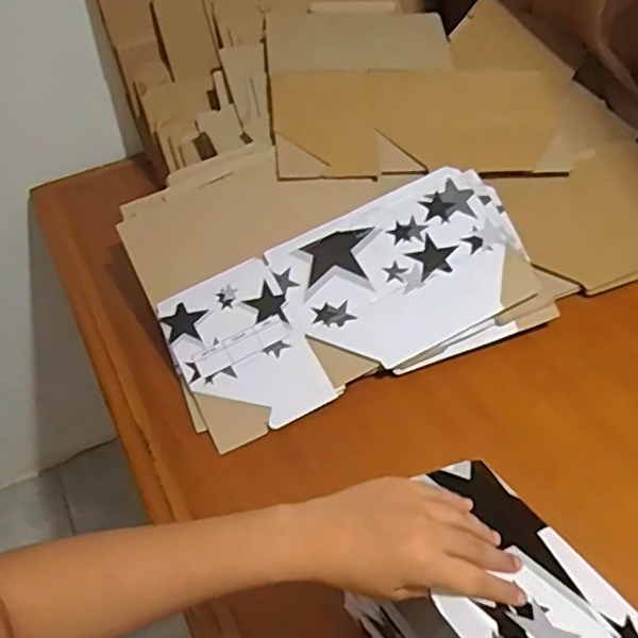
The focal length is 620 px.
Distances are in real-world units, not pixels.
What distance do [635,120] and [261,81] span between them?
1.840 feet

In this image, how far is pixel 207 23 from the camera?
2.936 feet

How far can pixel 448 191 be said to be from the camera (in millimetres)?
775

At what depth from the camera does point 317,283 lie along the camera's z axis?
735mm

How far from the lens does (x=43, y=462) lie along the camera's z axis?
4.818 ft

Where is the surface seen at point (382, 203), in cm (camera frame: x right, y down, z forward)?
(7.9, -14.4, 77.4)

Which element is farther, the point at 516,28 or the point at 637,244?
the point at 516,28

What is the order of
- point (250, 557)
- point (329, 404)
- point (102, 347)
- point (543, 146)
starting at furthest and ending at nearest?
point (543, 146) > point (102, 347) > point (329, 404) > point (250, 557)

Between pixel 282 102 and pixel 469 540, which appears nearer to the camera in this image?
pixel 469 540

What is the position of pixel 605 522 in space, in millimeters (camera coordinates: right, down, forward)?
(284, 202, 614)

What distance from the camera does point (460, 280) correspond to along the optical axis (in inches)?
28.94

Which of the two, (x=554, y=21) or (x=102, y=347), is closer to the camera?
(x=102, y=347)

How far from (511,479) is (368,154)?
0.436 meters

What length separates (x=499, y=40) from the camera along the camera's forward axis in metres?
0.915

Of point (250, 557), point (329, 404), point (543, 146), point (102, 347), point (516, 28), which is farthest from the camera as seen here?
point (516, 28)

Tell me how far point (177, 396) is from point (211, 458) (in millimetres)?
83

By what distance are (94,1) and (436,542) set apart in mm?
874

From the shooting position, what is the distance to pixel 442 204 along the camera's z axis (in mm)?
770

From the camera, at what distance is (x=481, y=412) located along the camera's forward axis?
2.237 ft

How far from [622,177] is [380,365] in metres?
0.451

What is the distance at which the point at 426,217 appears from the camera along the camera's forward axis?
0.768 m

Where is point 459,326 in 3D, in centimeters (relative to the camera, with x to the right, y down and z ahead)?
(16.1, 0.9, 70.8)

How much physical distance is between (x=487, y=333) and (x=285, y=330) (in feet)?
0.769
